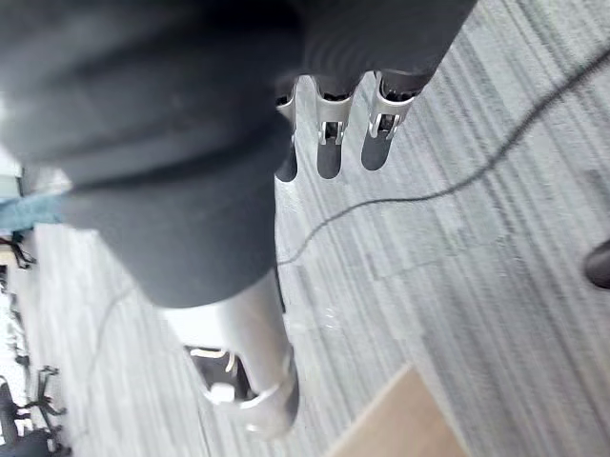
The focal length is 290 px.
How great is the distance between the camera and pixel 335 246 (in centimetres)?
74.2

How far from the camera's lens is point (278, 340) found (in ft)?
0.247

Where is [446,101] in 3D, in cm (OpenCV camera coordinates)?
(29.6, -27.6, 57.6)

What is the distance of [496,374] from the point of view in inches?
21.18

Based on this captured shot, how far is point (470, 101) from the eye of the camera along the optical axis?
551 millimetres

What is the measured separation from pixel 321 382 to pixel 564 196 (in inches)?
26.53

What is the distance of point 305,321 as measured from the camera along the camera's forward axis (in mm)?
813

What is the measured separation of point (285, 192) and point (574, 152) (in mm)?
617

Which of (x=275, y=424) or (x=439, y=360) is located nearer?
(x=275, y=424)

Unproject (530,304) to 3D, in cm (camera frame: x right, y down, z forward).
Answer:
(40.7, 11.5, 50.4)

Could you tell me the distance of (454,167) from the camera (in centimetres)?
57.0

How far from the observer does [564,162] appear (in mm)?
471

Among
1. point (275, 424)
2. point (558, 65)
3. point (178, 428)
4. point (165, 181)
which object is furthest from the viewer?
point (178, 428)

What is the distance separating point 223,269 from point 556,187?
0.618m

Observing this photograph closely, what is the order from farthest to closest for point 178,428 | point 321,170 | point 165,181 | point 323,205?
1. point 178,428
2. point 323,205
3. point 321,170
4. point 165,181

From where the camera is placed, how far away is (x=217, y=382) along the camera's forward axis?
0.246ft

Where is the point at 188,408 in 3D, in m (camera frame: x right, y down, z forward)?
(-0.463, 0.717, 1.210)

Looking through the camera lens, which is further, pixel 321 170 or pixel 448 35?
pixel 321 170

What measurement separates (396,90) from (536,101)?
0.558 m

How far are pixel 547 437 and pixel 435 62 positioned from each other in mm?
701

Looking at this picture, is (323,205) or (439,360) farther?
(323,205)

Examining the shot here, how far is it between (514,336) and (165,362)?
1.334 m

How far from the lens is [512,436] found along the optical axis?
1.720 feet
